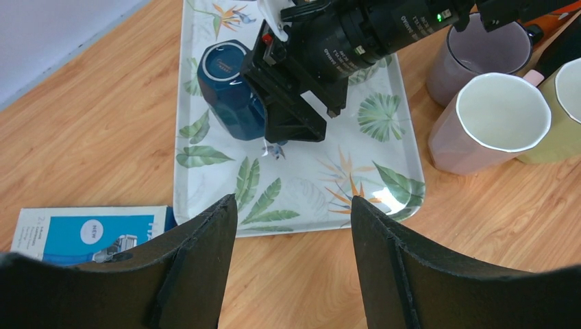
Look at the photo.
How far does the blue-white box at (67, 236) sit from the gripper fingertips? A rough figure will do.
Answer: ~14 inches
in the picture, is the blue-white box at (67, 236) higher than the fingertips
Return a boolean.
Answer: False
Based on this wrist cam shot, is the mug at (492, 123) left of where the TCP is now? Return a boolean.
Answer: False
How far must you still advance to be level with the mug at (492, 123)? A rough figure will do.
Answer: ~6 inches
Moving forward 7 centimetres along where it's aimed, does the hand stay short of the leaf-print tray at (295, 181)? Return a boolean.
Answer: True
